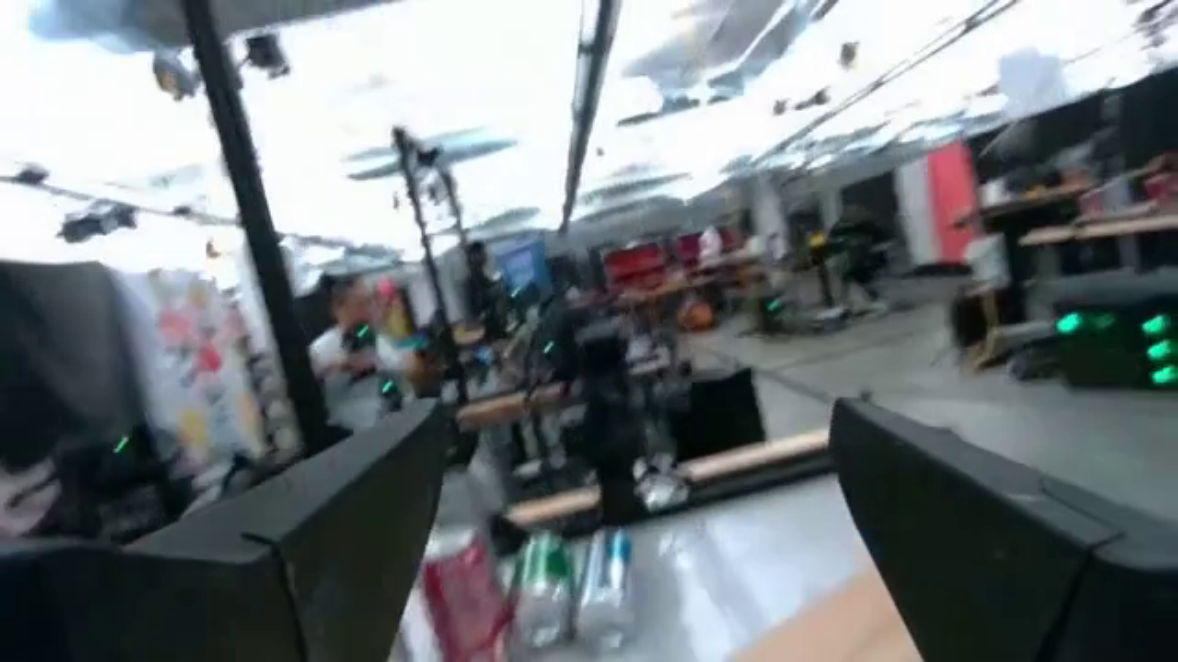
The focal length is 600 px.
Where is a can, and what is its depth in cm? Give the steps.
Location: (468, 605)
Endpoints: (428, 604), (501, 587)
Size in the image = sqrt((501 - 428)**2 + (604 - 587)**2) = 75 px
Physical size ~ 6.7 cm
Depth = focal length * physical size / size in the image = 600 * 6.7 / 75 = 53.6 cm
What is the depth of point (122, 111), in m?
2.97
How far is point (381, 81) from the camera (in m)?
3.42
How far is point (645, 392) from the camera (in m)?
0.61
